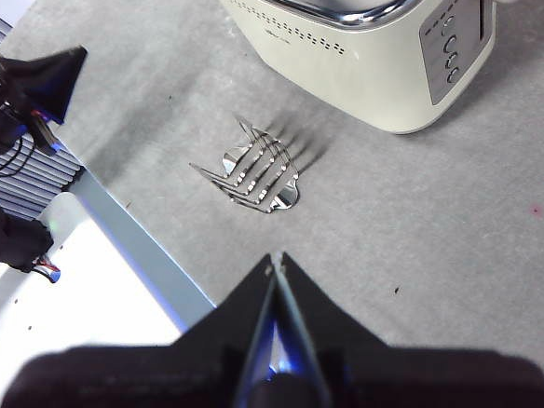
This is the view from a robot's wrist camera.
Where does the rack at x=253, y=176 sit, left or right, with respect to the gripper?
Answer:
From what I can see, left.
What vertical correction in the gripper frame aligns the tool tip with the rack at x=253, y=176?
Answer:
You'd move 9.6 cm down.
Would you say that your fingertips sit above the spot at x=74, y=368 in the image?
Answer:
Yes.
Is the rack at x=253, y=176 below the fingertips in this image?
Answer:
No.
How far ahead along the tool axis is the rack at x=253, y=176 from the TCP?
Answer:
Close to 34.9 cm.
